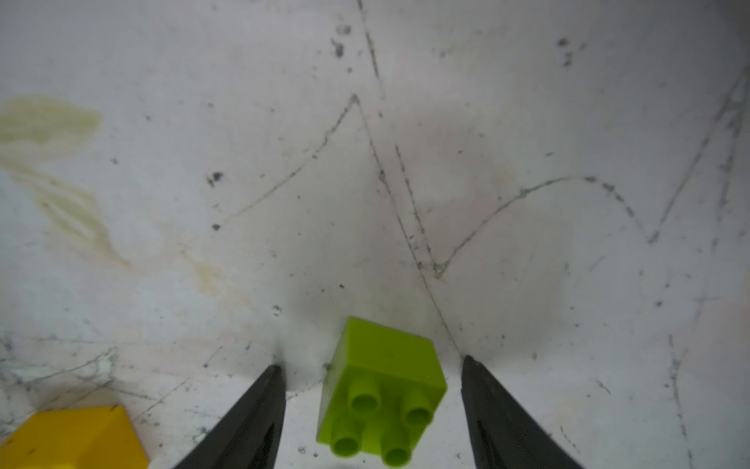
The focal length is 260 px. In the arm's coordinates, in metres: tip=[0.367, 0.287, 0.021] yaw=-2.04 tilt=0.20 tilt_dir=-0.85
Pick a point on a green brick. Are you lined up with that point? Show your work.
Green brick: pixel (381, 389)
Spot straight below the gripper: (373, 381)
Offset right in the picture: about 0.000 m
Offset up in the picture: about 0.013 m (as if seen from straight overhead; perspective puts the point's pixel below the landing spot)
Picture right, in the arm's axes = (cos(yaw), sin(yaw)) = (cos(-2.04), sin(-2.04)) = (-0.452, -0.892)
Picture up, in the arm's axes = (-sin(yaw), cos(yaw)) = (0.892, -0.452)
Move = offset right * picture right + offset up * picture up = 0.000 * (-0.452, -0.892) + 0.013 * (0.892, -0.452) = (0.012, -0.006) m
New position = tip + move = (0.367, 0.287) + (0.012, -0.006) = (0.379, 0.281) m
Length of the move = sqrt(0.012^2 + (-0.006)^2) = 0.013 m
Lined up (within 0.02 m)? 0.013 < 0.02, so yes
